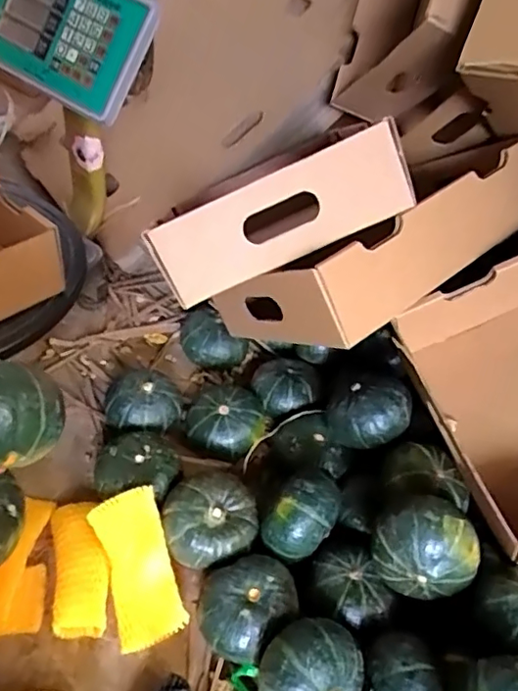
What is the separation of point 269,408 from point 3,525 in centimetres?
39.7

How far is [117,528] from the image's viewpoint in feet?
1.908

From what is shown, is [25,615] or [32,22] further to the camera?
[32,22]

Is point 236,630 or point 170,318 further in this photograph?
point 170,318

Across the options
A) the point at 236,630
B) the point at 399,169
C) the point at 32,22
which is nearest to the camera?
the point at 236,630

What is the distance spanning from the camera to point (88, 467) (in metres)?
0.681

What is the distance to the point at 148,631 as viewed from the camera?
540mm

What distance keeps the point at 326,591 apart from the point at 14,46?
0.765 m

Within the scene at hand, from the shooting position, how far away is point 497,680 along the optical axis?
0.421 meters

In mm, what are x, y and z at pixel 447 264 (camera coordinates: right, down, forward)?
(193, -83, 603)

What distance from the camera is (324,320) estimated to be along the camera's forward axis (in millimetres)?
579

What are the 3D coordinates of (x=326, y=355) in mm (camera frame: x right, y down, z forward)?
(89, 13, 772)

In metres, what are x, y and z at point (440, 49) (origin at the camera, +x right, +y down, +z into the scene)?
(0.188, -0.306, 0.621)

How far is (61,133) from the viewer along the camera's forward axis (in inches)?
43.30

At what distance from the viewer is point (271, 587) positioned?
0.535m

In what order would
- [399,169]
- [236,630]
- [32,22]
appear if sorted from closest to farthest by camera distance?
[236,630] < [399,169] < [32,22]

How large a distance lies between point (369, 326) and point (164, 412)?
0.872 feet

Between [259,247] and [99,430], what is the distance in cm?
30.7

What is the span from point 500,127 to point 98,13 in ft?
1.649

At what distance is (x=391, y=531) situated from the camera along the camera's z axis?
20.04 inches

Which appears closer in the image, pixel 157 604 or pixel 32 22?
pixel 157 604

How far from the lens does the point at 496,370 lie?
0.722 meters

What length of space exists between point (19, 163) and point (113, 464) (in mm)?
766
